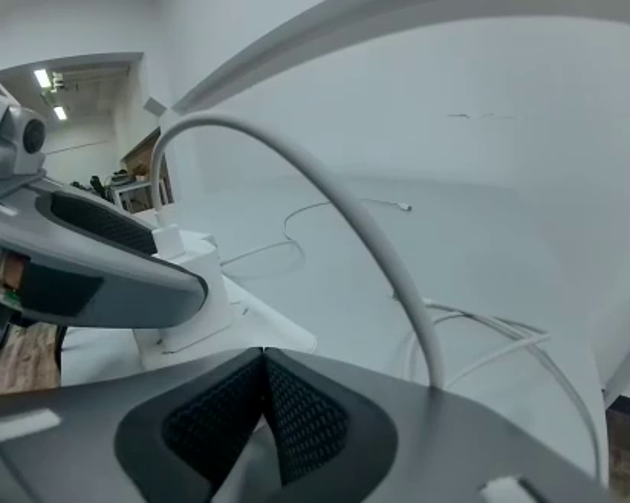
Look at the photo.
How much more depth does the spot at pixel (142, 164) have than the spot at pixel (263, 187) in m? 2.45 m, approximately.
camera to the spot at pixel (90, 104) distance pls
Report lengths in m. It's roughly 3.27 m from the lens.
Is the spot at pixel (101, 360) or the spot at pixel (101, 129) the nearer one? Should be the spot at pixel (101, 360).
